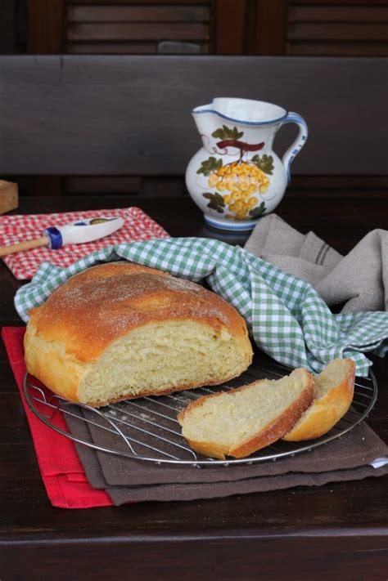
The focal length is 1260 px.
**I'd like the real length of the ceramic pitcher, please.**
roughly 6.6 inches

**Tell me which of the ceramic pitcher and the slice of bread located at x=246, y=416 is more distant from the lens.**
the ceramic pitcher

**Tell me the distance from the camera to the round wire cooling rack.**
roughly 44.9 inches

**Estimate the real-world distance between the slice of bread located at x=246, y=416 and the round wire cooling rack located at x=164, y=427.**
roughly 3.0 inches

